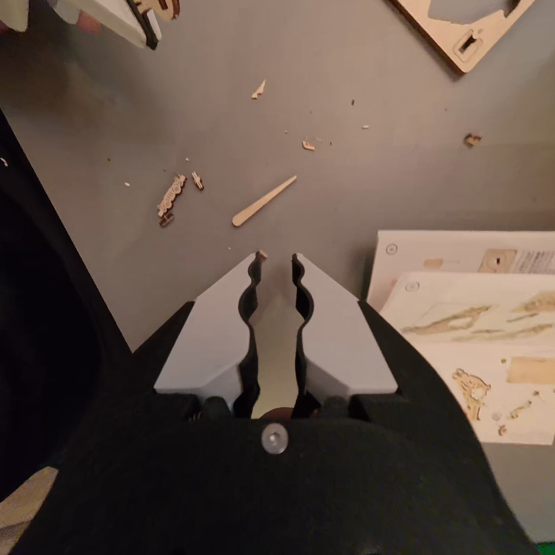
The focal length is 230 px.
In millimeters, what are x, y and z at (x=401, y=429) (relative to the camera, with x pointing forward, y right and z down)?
(55, 29, 36)

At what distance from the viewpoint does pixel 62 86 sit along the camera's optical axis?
0.501 feet

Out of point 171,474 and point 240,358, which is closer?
point 171,474

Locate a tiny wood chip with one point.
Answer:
(262,254)

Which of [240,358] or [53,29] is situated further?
[53,29]

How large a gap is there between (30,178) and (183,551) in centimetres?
24.0

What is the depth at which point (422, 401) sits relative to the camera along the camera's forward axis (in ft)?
0.198

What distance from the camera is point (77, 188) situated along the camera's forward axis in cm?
16.6

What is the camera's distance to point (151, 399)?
0.060 metres

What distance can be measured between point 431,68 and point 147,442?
0.224m

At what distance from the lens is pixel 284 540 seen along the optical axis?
3.7cm

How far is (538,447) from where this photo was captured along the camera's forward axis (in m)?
0.193

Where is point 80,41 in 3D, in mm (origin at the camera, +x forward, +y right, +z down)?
(147, -124, -149)

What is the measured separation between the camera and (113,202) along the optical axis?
0.548 feet

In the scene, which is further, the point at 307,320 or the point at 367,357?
the point at 307,320

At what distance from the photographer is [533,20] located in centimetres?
13.5

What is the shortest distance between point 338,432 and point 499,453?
0.254 m

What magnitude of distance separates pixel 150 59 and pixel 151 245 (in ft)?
0.386
